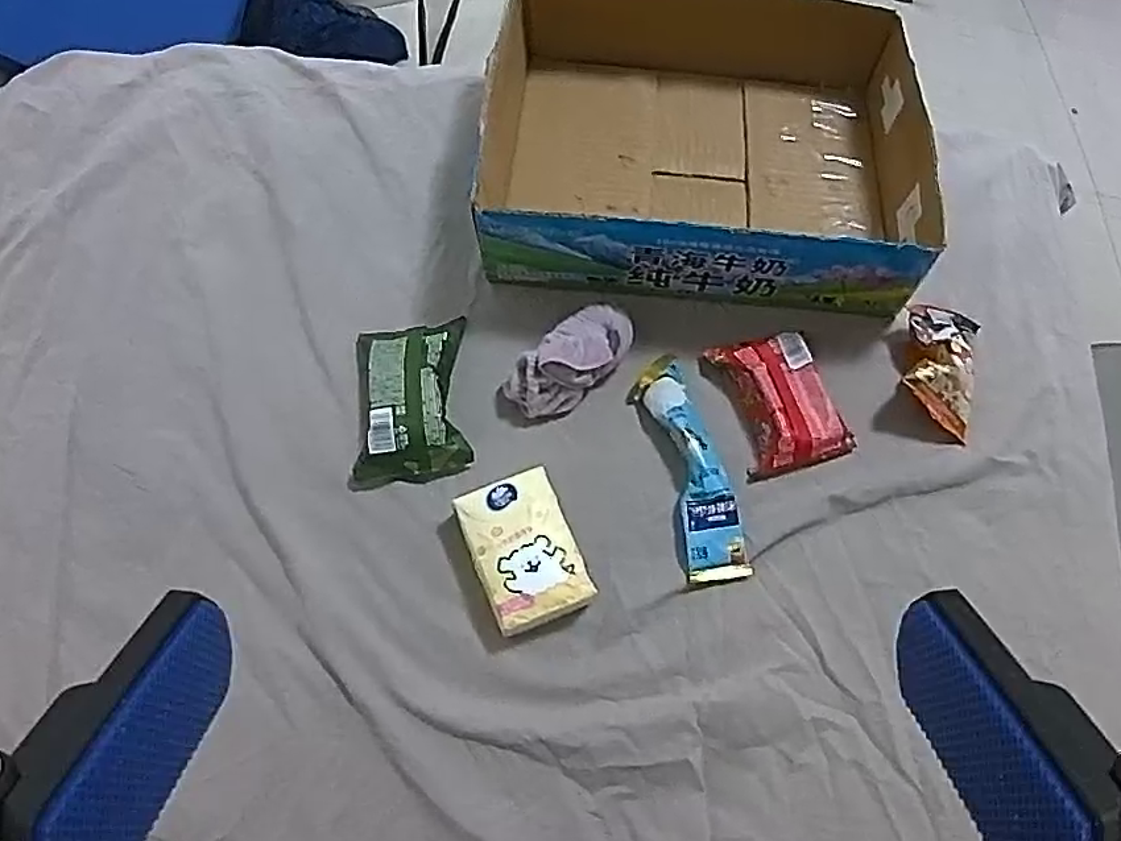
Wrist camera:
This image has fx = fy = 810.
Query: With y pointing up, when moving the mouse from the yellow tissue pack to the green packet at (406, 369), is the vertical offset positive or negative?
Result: positive
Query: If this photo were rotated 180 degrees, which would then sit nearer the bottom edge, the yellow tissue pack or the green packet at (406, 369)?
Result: the green packet
